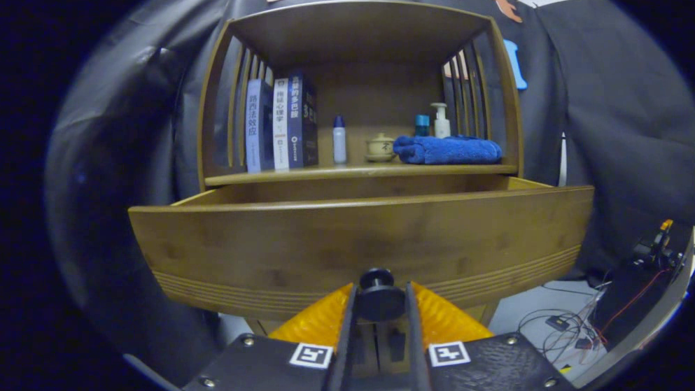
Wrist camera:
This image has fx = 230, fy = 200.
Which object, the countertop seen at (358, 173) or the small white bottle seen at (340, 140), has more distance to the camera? Farther: the small white bottle
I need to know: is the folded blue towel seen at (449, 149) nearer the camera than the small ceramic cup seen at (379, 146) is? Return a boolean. True
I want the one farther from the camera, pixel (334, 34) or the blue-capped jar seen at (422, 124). The blue-capped jar seen at (422, 124) lies farther out.
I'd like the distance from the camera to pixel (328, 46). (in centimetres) About 47.3 centimeters from the camera.
